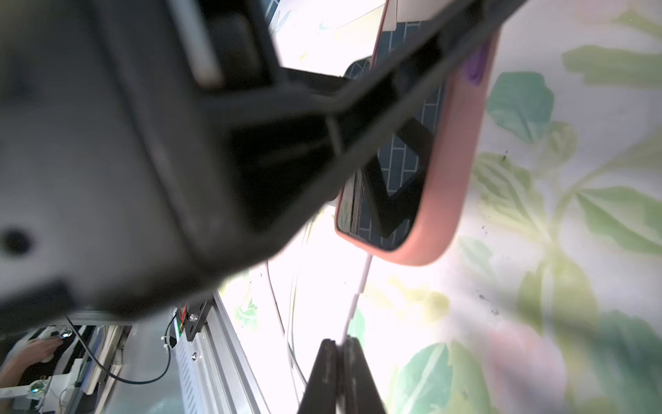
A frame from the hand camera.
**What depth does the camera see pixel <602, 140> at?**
~11.3 cm

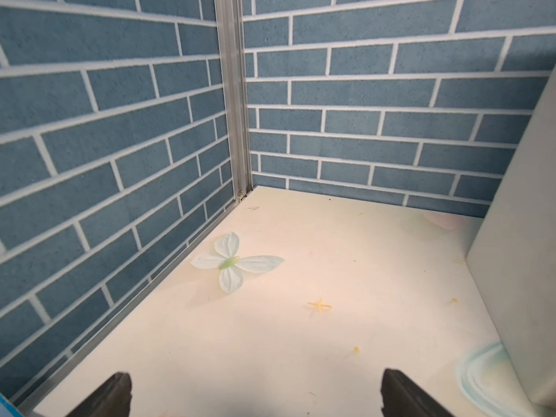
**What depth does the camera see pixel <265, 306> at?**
~27.4 cm

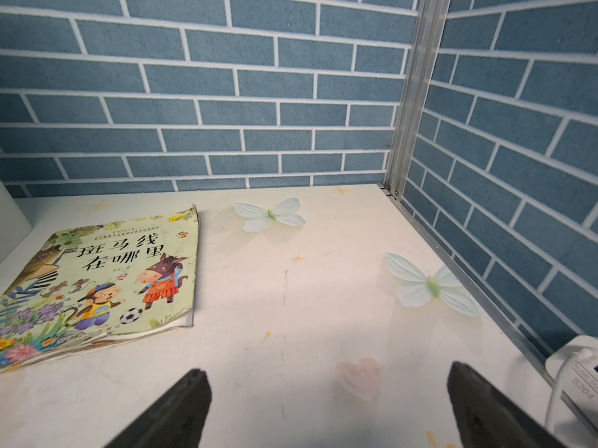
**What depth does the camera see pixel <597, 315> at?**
~20.3 cm

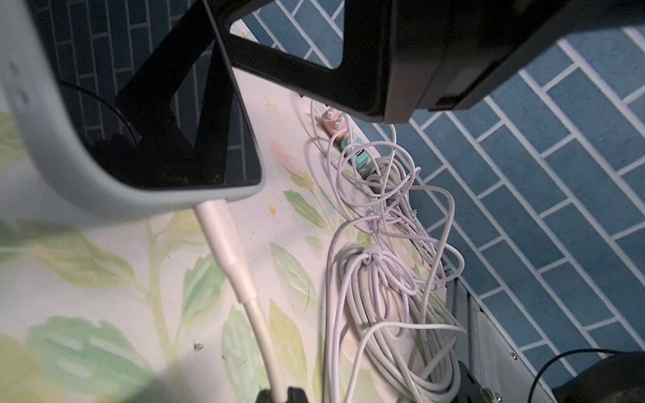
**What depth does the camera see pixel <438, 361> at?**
~25.7 cm

